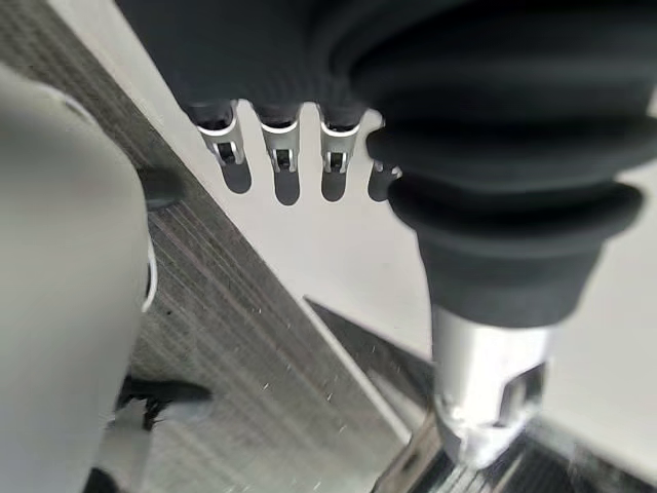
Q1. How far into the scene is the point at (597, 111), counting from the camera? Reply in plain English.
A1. Approximately 3.9 cm.

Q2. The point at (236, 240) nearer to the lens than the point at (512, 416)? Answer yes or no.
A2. No

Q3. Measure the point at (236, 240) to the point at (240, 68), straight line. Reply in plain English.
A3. My estimate is 57.8 cm.

